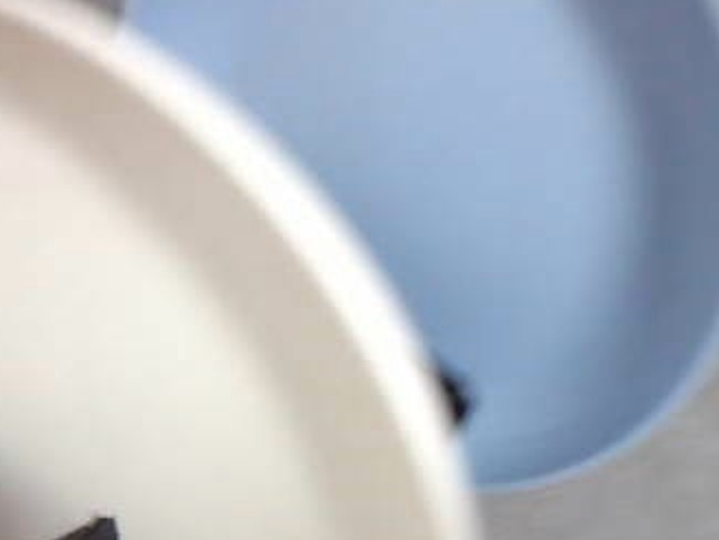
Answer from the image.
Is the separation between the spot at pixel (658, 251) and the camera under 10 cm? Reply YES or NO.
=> NO
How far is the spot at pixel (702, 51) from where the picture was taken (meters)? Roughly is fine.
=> 0.23 m
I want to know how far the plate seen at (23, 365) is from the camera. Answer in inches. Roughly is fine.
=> 9 in
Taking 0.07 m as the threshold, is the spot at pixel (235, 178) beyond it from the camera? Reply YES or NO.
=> YES
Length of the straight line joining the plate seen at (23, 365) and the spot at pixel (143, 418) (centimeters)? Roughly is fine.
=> 3 cm
